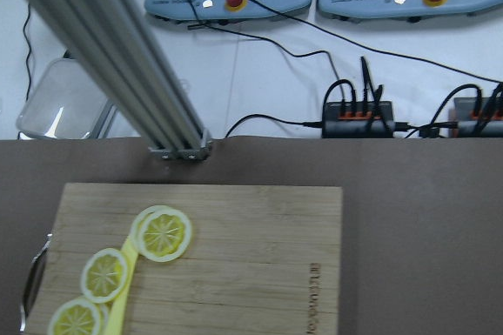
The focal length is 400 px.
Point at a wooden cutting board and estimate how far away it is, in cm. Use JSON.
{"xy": [230, 328], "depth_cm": 39.5}
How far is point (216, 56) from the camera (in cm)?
67.5
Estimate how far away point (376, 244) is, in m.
0.417
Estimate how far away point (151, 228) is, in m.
0.435
